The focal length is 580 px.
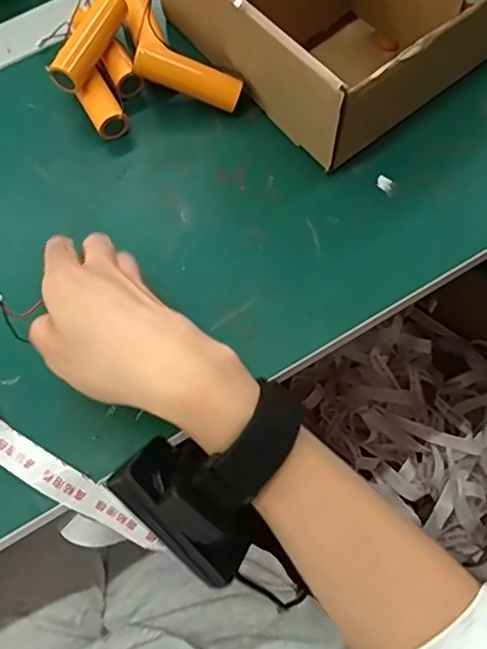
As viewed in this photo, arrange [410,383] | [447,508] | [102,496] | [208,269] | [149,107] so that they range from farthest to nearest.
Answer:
[410,383]
[447,508]
[149,107]
[208,269]
[102,496]

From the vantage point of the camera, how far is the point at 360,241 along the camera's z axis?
1.191 ft

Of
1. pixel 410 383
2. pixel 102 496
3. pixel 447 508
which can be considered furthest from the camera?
pixel 410 383

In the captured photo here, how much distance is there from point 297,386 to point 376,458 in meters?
0.14

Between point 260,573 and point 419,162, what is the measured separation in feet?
1.21

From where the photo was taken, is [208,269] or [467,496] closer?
[208,269]

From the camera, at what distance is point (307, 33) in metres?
0.40

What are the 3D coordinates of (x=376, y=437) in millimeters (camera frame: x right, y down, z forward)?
(181, 154, 783)

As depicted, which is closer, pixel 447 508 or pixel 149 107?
pixel 149 107

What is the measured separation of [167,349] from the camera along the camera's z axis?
24.9 cm

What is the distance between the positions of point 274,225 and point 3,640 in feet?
1.19

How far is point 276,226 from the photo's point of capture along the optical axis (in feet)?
1.20

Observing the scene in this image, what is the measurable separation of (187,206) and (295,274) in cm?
8.5

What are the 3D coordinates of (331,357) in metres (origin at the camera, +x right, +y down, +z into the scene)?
(0.127, 0.048, 0.820)

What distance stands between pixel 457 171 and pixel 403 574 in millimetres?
256

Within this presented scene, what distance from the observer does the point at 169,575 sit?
466 mm

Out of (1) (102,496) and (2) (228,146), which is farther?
(2) (228,146)

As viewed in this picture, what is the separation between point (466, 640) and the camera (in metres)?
0.24

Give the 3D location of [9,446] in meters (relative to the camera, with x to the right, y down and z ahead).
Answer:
(-0.132, 0.069, 0.322)

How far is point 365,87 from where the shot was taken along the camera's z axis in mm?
322

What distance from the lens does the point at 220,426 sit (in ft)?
0.79

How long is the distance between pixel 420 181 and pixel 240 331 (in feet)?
0.51

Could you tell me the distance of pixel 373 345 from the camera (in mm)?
802
